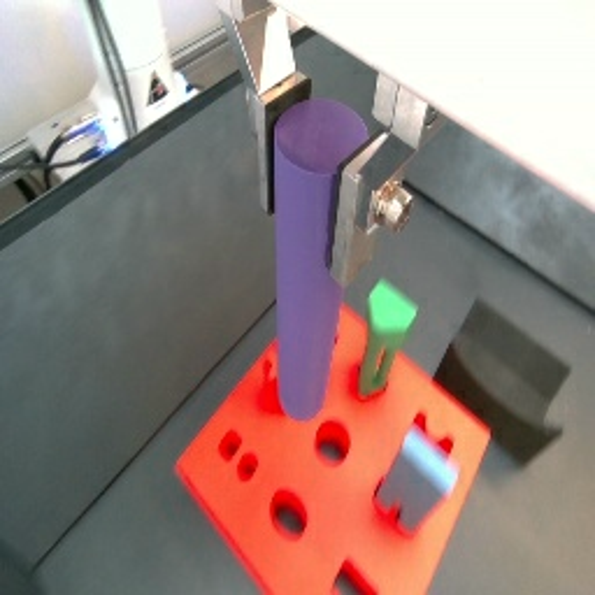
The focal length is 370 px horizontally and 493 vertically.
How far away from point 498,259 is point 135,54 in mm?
584

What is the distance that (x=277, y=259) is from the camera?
0.557 feet

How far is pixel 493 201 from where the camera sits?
0.560 m

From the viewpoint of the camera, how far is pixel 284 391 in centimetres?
23.8

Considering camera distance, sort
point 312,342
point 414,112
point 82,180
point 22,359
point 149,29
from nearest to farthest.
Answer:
point 414,112
point 312,342
point 22,359
point 82,180
point 149,29

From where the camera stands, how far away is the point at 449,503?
345mm

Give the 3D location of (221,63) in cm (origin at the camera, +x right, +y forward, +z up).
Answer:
(-19.6, 103.6, 50.8)

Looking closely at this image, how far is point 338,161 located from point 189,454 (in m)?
0.307

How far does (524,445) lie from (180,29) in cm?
94.4

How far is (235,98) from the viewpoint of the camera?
47.1 cm

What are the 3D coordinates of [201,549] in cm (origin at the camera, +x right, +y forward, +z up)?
(-9.2, 37.2, -19.3)

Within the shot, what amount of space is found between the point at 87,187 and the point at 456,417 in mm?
431

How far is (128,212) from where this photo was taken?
403 millimetres

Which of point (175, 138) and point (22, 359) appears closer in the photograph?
point (22, 359)

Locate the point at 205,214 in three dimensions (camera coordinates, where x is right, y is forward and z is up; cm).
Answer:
(-10.5, 45.1, 7.9)

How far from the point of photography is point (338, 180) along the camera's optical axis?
5.06 inches

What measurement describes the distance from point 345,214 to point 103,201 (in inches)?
13.67

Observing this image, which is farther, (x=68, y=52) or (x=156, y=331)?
(x=68, y=52)

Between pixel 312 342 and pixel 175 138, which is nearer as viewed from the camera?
pixel 312 342

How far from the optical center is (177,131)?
43.2 centimetres

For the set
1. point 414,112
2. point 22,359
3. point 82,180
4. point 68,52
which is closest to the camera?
point 414,112

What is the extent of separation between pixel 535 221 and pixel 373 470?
15.44 inches

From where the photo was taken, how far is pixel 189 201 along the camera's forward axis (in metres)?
0.440
